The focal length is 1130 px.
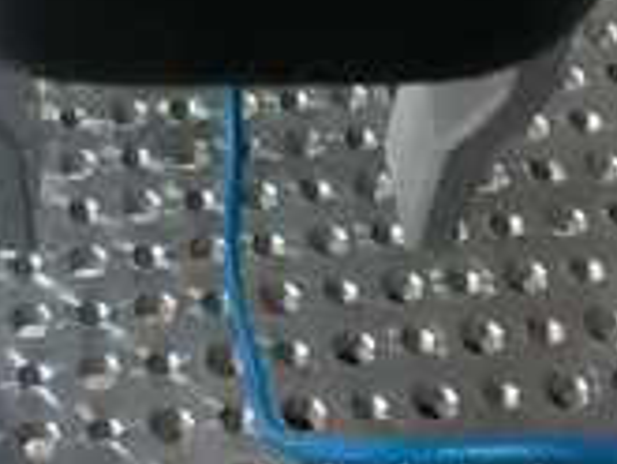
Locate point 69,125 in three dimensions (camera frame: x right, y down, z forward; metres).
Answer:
(-0.060, -0.027, 0.279)

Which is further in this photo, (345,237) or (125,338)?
(345,237)

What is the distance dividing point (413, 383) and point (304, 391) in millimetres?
23

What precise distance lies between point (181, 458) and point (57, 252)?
0.187 feet

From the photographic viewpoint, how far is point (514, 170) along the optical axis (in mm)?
288

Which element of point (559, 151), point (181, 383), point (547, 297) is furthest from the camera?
point (559, 151)

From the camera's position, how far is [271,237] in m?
0.269

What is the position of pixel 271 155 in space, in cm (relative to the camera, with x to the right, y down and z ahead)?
(-0.9, -1.9, 28.1)

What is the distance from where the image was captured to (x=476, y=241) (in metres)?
0.275

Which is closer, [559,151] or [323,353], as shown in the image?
[323,353]

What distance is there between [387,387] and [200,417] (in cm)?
4.1

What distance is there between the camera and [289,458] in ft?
0.787

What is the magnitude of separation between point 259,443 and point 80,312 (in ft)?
0.162

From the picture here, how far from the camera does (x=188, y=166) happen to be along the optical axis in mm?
277

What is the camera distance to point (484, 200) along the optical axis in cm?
28.2

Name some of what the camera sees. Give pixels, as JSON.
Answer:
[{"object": "blue cable", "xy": [233, 301]}]

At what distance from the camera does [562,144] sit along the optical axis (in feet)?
0.965

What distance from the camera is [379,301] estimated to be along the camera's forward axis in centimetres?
26.3
